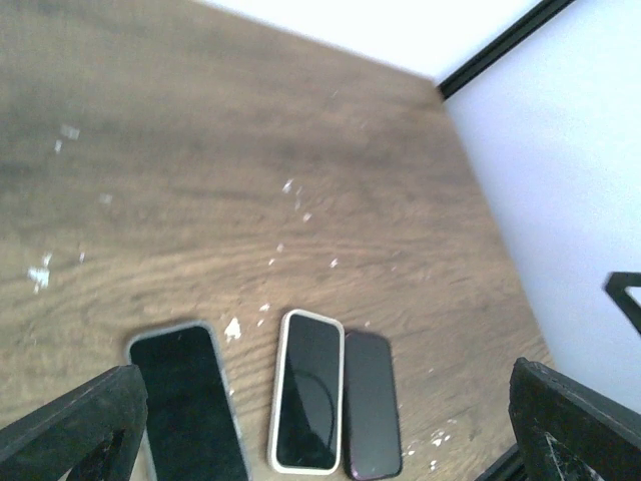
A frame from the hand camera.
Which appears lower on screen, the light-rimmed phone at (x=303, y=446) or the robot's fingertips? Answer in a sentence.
In the shot, the light-rimmed phone at (x=303, y=446) appears lower than the robot's fingertips.
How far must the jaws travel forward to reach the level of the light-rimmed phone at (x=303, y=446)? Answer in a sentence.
It's 18.0 cm.
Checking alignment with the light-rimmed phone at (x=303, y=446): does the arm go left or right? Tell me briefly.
Left, judging by the image.
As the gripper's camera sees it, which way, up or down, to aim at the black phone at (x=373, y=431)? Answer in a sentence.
Move down in the image.
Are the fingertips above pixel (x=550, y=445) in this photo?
Yes.
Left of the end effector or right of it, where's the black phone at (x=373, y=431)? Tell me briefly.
The black phone at (x=373, y=431)? right.
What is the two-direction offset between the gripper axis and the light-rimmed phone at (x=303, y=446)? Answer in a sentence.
It's 2.0 cm to the left and 25.4 cm down in the gripper's frame.
